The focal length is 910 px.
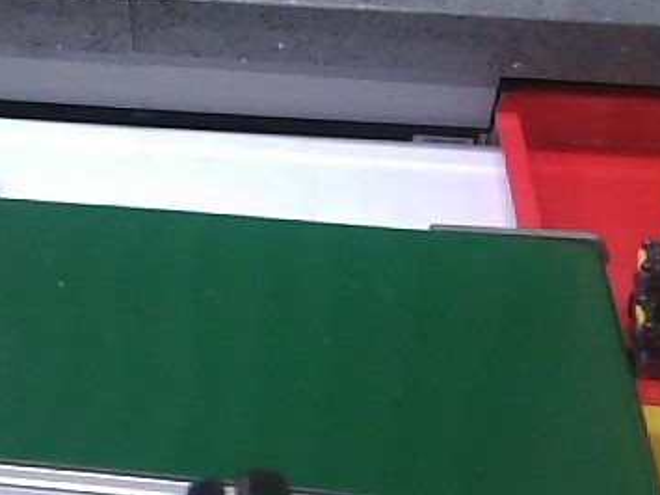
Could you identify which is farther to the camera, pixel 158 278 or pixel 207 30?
pixel 207 30

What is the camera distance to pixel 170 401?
1.113ft

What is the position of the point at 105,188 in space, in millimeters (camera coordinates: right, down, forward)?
(-137, -36, 549)

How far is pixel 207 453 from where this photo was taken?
1.059ft

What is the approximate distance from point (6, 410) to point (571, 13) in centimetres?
38.3

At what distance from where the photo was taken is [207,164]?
1.888 feet

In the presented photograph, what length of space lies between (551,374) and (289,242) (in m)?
0.125

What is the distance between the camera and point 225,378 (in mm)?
351

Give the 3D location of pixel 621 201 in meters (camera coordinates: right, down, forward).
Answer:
(0.170, -0.026, 0.568)

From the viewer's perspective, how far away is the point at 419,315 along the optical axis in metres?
0.386

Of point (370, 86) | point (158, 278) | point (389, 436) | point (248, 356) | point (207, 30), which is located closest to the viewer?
point (389, 436)

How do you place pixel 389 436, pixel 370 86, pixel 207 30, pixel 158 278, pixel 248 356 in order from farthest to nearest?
pixel 370 86 > pixel 207 30 > pixel 158 278 > pixel 248 356 > pixel 389 436

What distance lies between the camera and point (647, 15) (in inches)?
21.51

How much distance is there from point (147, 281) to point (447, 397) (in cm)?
13.4

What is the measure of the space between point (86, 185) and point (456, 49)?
9.19 inches

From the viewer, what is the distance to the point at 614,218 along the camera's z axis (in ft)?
1.822

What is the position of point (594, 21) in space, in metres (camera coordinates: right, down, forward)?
(0.144, -0.124, 0.538)

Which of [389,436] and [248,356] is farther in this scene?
[248,356]

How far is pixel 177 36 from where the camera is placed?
549 millimetres

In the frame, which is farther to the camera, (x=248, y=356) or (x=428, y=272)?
(x=428, y=272)

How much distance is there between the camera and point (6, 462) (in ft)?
1.024

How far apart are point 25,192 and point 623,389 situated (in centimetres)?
35.5

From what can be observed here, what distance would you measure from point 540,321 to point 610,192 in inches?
8.32
